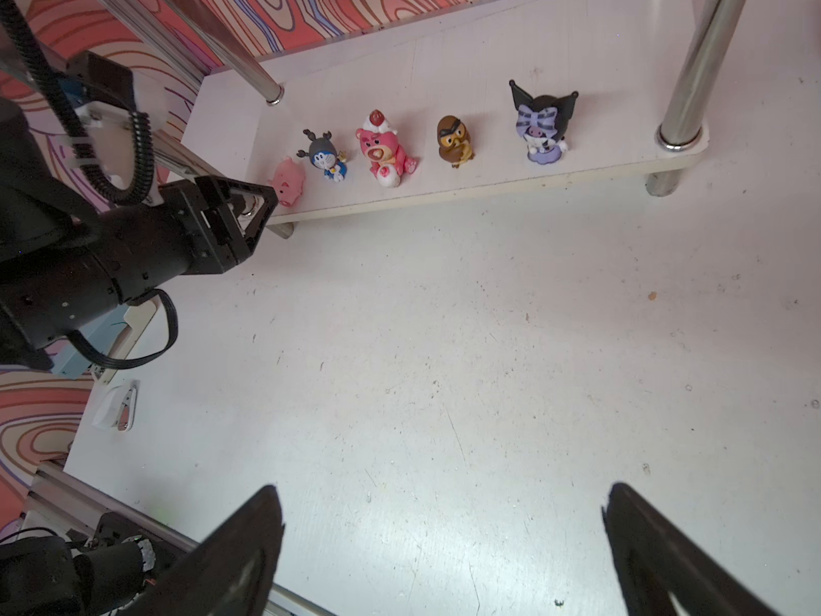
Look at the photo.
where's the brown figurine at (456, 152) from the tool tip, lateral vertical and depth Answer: 1.1 cm to the right / 6.4 cm up / 28.8 cm forward.
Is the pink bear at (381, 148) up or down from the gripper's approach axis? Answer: Up.
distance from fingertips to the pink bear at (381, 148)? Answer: Approx. 31.0 cm.
